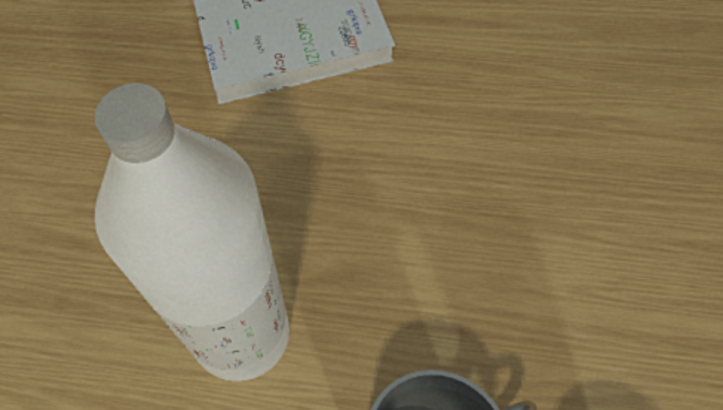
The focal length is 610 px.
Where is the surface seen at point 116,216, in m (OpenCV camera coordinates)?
(-0.117, 0.005, 0.278)

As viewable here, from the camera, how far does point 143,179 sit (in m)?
0.260

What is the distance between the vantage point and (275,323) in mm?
440

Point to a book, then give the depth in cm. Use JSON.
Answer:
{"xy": [293, 31], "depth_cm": 65.0}

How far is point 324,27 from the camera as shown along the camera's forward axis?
65.4 centimetres

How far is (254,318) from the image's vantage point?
0.390 m

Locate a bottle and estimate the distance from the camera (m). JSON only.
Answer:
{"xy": [190, 235], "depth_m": 0.282}

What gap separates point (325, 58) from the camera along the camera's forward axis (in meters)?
0.634

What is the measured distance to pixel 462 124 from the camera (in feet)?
2.062

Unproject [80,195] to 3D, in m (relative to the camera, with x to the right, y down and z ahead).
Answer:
(-0.280, -0.010, 0.576)

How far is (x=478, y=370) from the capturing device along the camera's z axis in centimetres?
51.1

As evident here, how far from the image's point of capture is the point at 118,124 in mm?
241
